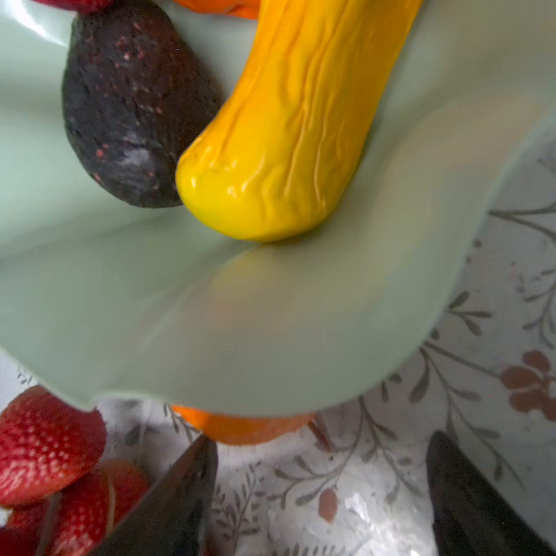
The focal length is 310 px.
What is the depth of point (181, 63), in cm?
10.5
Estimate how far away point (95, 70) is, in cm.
9.9
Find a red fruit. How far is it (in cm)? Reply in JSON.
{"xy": [40, 449], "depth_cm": 10.7}
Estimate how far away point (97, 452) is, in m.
0.120
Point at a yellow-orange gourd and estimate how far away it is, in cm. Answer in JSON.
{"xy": [266, 171], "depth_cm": 8.4}
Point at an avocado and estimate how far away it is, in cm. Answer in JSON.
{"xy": [139, 91], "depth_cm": 9.5}
